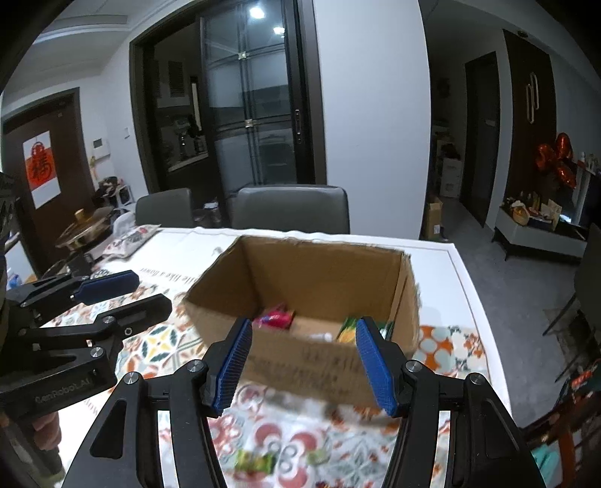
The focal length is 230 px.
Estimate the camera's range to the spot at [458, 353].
28.8 cm
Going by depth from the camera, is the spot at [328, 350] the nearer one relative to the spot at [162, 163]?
Yes
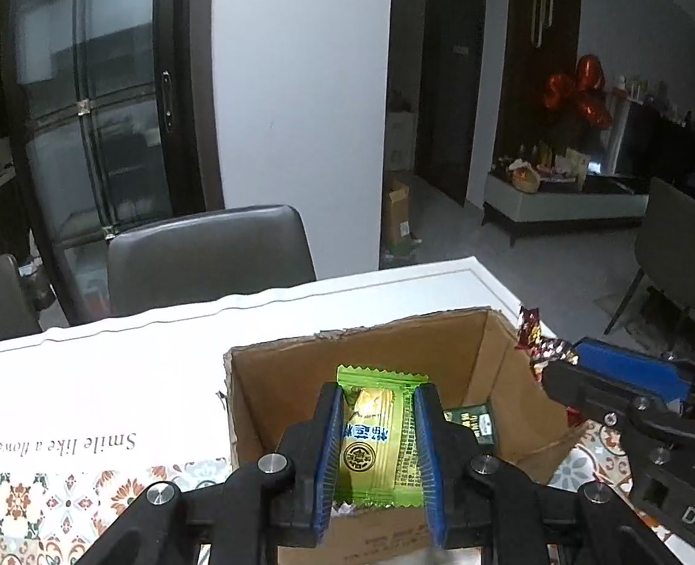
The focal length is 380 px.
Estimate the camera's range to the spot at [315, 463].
8.0 cm
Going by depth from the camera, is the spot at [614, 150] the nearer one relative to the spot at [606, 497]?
No
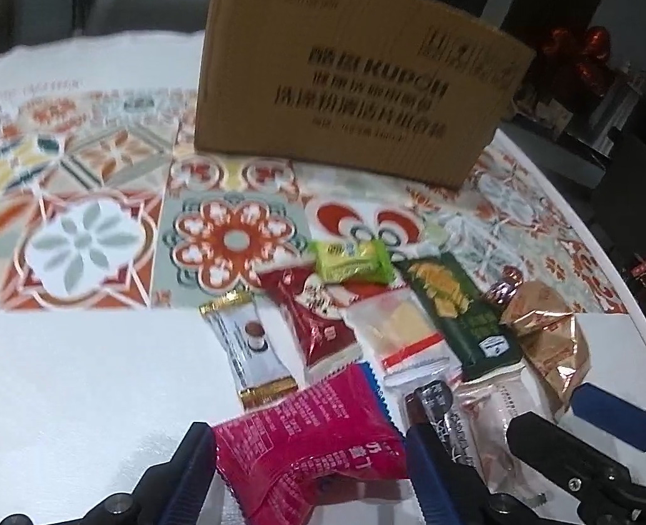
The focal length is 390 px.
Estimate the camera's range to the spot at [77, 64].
40.1 cm
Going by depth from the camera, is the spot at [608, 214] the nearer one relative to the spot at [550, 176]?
Yes
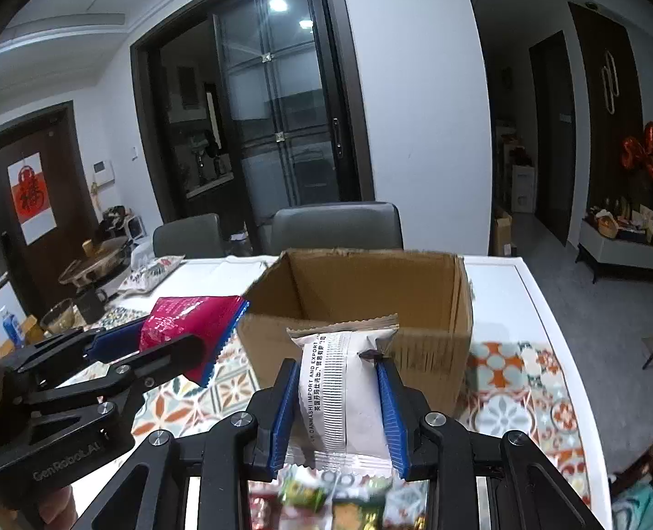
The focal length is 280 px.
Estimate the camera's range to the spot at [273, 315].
36.3 cm
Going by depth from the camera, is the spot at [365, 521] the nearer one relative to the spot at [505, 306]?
Yes
